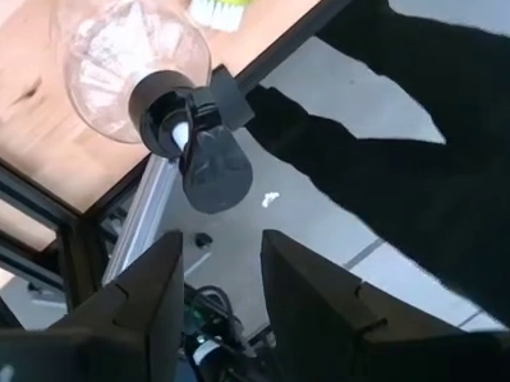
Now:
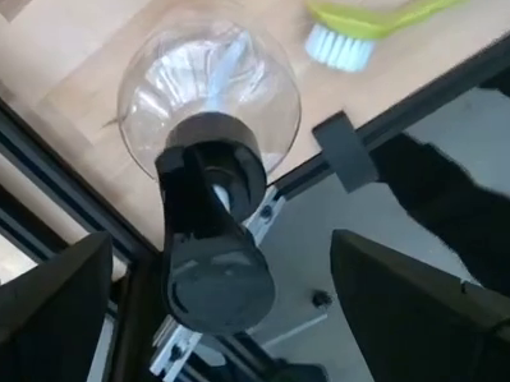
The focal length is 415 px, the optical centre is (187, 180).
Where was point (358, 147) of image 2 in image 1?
[237, 91]
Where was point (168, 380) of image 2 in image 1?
hidden
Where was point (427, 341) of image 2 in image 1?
on the gripper
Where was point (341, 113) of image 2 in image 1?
[222, 65]
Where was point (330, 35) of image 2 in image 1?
[210, 1]
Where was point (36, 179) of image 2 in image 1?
out of view
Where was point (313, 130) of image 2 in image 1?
hidden
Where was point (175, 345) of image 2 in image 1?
hidden
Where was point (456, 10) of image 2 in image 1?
out of view
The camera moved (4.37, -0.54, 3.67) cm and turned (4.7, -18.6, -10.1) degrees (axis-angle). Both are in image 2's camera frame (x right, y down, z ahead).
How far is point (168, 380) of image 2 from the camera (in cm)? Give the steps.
Match in image 1: hidden, so can't triangulate
Depth ≈ 25.7 cm
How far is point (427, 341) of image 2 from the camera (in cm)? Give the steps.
Match in image 1: it moves with the camera, so can't triangulate
Depth ≈ 7.0 cm
